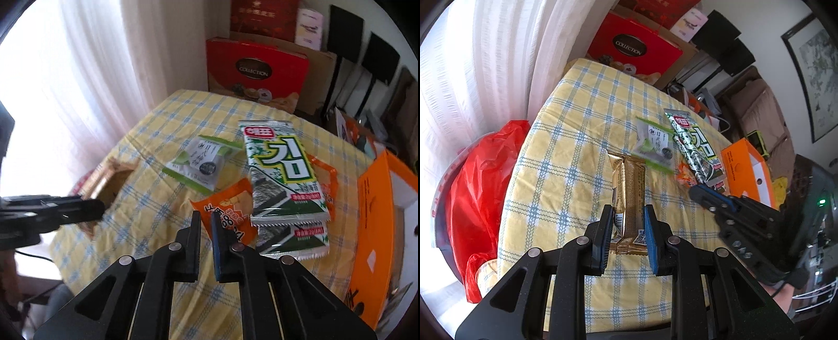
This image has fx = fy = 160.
- the gold snack packet at (629,193) depth: 118 mm
- the yellow checked tablecloth at (566,162) distance from viewpoint: 158 mm
- depth reading for the point at (659,302): 137 mm
- the gold snack packet at (629,193) ↔ the yellow checked tablecloth at (566,162) distance: 80 mm
- estimated depth of the point at (624,250): 112 mm
- viewer distance to the point at (517,174): 132 mm
- estimated depth of the point at (745,274): 45 mm
